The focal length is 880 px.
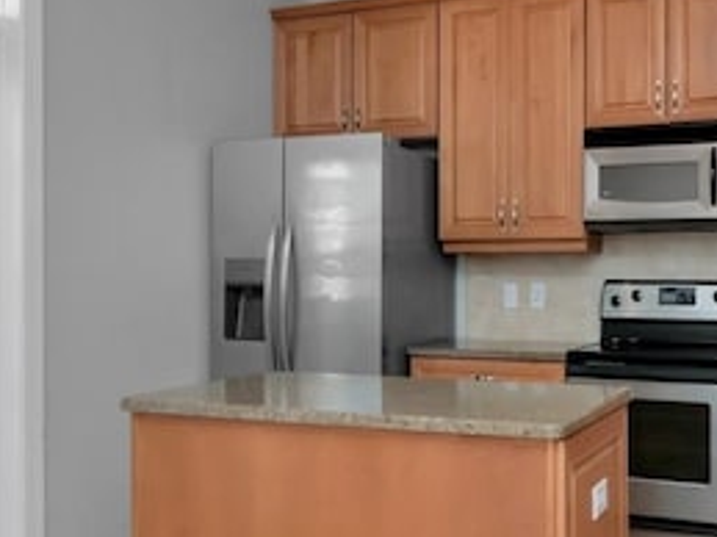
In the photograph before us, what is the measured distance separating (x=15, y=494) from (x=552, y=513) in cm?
217

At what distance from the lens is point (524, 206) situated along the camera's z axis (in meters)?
3.81

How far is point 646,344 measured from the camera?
12.2 feet

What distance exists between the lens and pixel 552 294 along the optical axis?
4078 mm

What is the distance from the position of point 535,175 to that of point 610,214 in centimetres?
40

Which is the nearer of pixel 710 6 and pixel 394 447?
pixel 394 447

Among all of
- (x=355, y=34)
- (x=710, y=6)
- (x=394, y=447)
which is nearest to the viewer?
(x=394, y=447)

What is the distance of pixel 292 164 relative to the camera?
12.4 ft

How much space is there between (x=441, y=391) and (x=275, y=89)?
2636 millimetres

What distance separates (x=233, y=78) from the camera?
13.8 ft

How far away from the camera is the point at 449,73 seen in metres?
3.98

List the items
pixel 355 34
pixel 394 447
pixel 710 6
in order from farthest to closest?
pixel 355 34
pixel 710 6
pixel 394 447

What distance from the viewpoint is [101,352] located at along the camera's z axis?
11.6 feet

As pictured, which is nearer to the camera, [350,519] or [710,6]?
[350,519]

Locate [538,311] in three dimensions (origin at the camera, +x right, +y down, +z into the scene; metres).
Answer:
(0.87, 0.20, 4.12)

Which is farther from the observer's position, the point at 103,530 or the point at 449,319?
the point at 449,319

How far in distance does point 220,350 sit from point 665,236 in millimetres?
2022

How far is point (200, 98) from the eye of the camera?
13.1 feet

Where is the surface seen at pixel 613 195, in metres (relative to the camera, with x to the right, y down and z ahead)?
(1.07, -0.31, 3.56)

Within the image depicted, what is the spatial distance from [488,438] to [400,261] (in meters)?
1.98

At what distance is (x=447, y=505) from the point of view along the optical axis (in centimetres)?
187

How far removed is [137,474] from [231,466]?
0.89ft

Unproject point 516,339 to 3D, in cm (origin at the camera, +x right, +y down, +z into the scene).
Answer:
(77, 34, 415)
